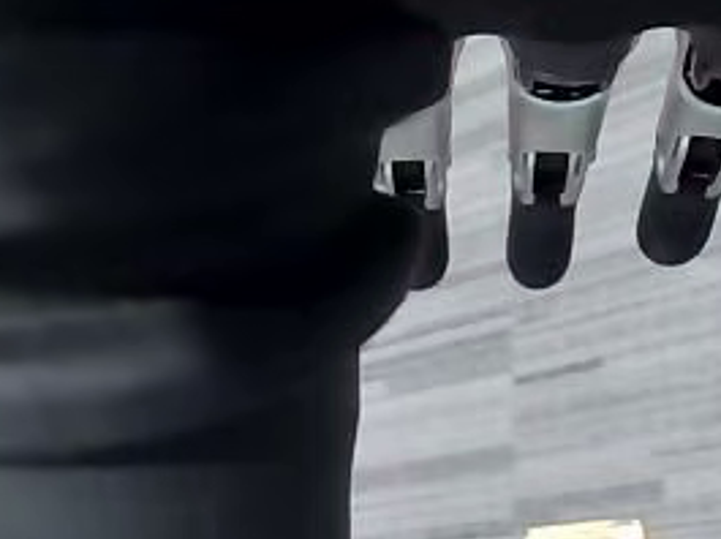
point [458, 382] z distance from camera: 82.4 cm
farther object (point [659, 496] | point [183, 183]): point [659, 496]
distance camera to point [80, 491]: 5.0 cm
